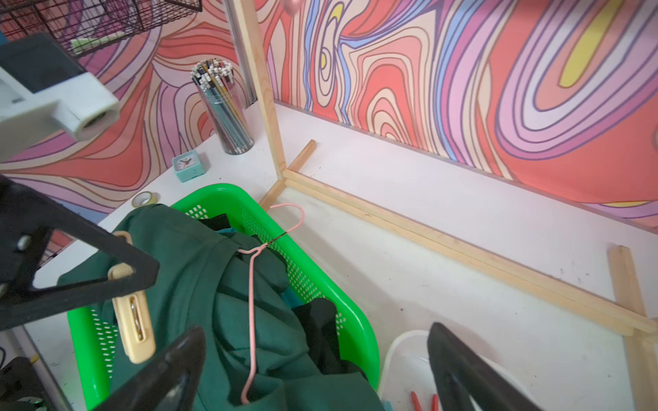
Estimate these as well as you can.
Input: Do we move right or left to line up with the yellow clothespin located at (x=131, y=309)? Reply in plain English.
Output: With the gripper as reference, the yellow clothespin located at (x=131, y=309) sits to the left.
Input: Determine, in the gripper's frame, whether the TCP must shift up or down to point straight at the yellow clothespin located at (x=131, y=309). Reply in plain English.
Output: For pointing at the yellow clothespin located at (x=131, y=309), the required vertical shift in gripper coordinates is down.
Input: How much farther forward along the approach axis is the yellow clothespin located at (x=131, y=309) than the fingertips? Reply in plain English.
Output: In the gripper's forward direction, the gap from the tips to the yellow clothespin located at (x=131, y=309) measures 40 millimeters.
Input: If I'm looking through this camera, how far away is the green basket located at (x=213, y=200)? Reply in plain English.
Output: The green basket located at (x=213, y=200) appears at a camera distance of 413 millimeters.
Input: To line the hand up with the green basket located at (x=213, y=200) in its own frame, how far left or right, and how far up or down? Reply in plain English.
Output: The in-plane displacement from the gripper axis to the green basket located at (x=213, y=200) amounts to 195 millimeters to the left and 89 millimeters down.
